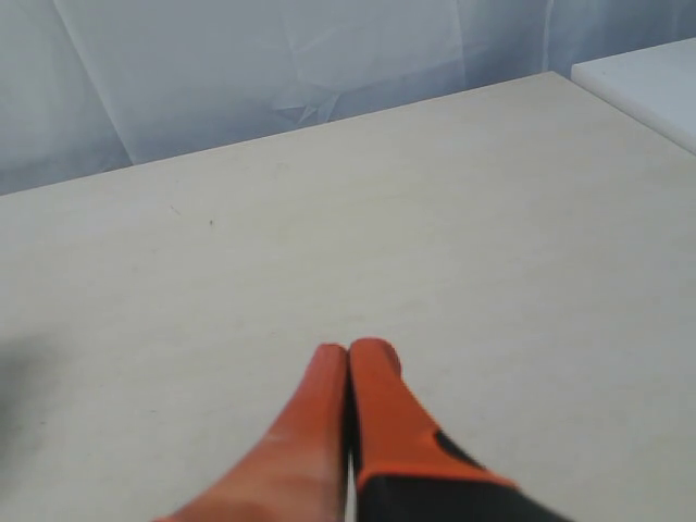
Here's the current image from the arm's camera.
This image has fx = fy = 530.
| the point at <433, 442> depth value | 3 in |
| depth margin the point at <97, 78> over the point at <370, 413> | 24 in |
| distance camera to the point at <580, 191> | 19 in |
| the point at <554, 77> range from camera | 27 in |
